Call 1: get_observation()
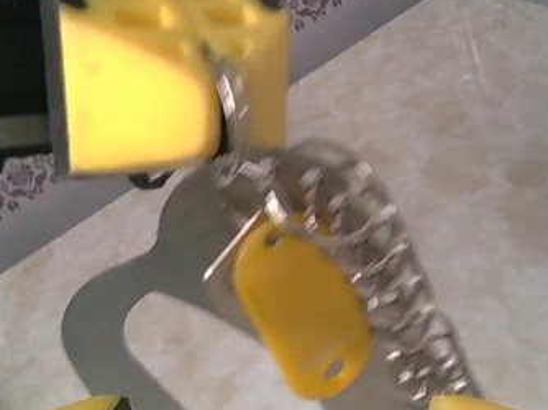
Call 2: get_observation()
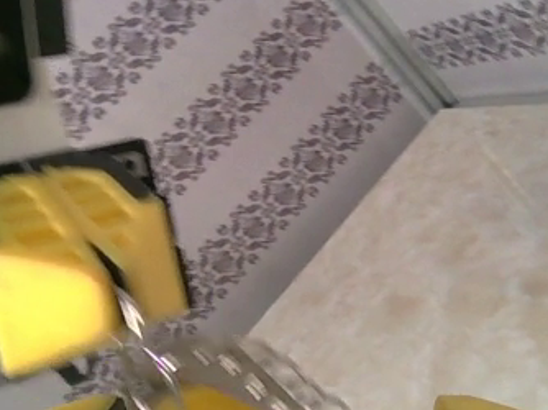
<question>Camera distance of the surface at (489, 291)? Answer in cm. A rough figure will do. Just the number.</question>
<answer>54</answer>
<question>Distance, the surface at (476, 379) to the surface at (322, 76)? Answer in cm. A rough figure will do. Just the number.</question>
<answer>49</answer>
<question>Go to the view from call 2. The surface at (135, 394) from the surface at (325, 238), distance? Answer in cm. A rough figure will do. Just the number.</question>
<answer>72</answer>
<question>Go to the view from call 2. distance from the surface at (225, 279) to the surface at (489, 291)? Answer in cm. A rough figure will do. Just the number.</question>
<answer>39</answer>
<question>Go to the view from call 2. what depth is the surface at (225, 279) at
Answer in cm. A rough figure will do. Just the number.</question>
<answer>84</answer>
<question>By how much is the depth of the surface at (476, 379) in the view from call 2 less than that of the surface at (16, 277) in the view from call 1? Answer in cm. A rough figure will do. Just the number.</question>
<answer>25</answer>
